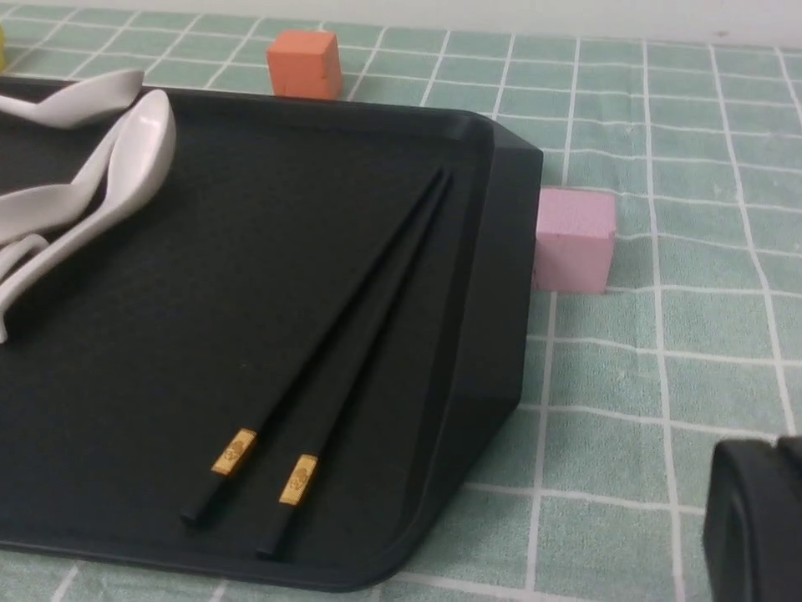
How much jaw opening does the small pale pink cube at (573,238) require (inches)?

About 1.3 in.

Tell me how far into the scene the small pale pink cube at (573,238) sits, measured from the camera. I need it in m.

It's 0.313 m away.

